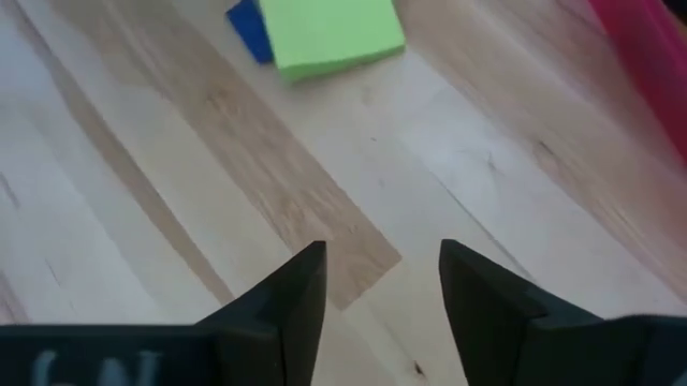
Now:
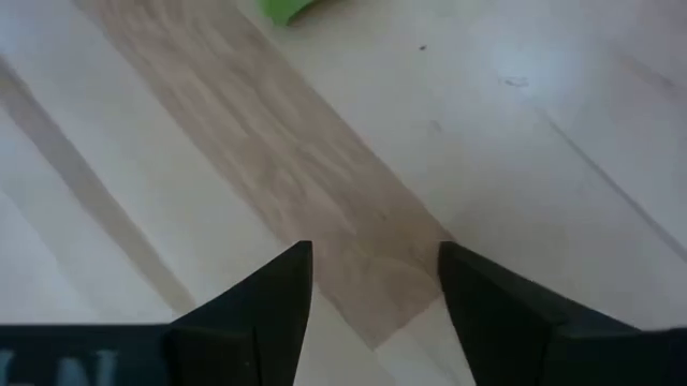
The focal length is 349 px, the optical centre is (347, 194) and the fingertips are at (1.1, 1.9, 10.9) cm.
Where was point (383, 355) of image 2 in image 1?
[348, 316]
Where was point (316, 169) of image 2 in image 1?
[312, 203]
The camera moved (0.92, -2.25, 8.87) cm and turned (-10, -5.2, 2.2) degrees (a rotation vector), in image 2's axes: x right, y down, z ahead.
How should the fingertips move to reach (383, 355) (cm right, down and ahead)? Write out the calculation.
In image 1: (348, 316)
Lens distortion: small
Corrected for the turn = (348, 316) rotated by (10, 5.2, -2.2) degrees = (382, 251)
Disparity in y = 251 - 355 = -104 px
Pixels from centre = 251 - 194 = 57 px
Depth = (focal length · move down - pixels from centre · move ahead) / disparity = (349 · (-2.25) - 57 · 8.87) / (-104) = (-785.25 - 505.59) / (-104) = -1290.84 / (-104) = 12.4 cm
Right of the camera = (x - centre x) · depth / focal length = (383 - 347) · 12.4 / 349 = 1.3 cm
Down from the camera = (y - centre y) · depth / focal length = (355 - 194) · 12.4 / 349 = 5.7 cm
Offset = (right, down, depth) - fingertips = (1.3, 5.7, 12.4) - (1.1, 1.9, 10.9) = (0.2, 3.8, 1.5) cm
Would the fingertips close on that exact spot? no
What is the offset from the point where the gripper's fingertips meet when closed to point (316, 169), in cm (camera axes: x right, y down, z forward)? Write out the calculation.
In image 1: (312, 203)
Lens distortion: small
Corrected for the turn = (312, 203) rotated by (10, 5.2, -2.2) degrees = (343, 143)
Disparity in x = 343 - 316 = 27 px
Pixels from centre = 343 - 347 = -4 px
Depth = (focal length · move right - pixels from centre · move ahead) / disparity = (349 · 0.92 - (-4) · 8.87) / 27 = (321.08 - (-35.48)) / 27 = 356.56 / 27 = 13.2 cm
Right of the camera = (x - centre x) · depth / focal length = (316 - 347) · 13.2 / 349 = -1.2 cm
Down from the camera = (y - centre y) · depth / focal length = (169 - 194) · 13.2 / 349 = -0.9 cm
Offset = (right, down, depth) - fingertips = (-1.2, -0.9, 13.2) - (1.1, 1.9, 10.9) = (-2.3, -2.8, 2.3) cm
Would the fingertips close on that exact spot? no
